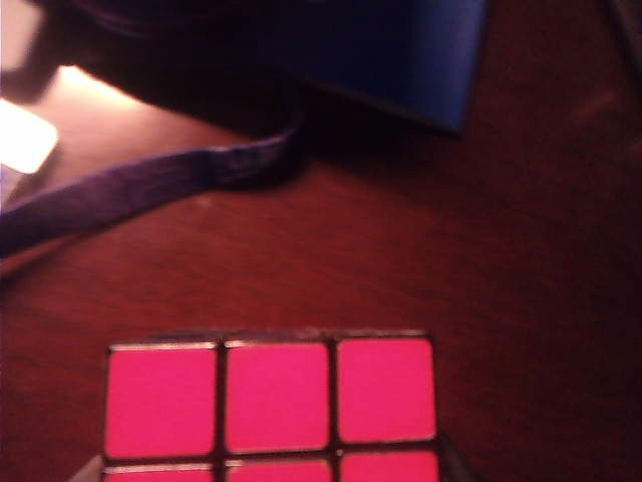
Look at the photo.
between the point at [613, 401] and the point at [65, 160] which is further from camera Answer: The point at [613, 401]
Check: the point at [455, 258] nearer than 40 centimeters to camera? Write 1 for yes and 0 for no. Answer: 1
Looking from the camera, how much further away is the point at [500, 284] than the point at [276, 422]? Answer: 8.7 centimeters
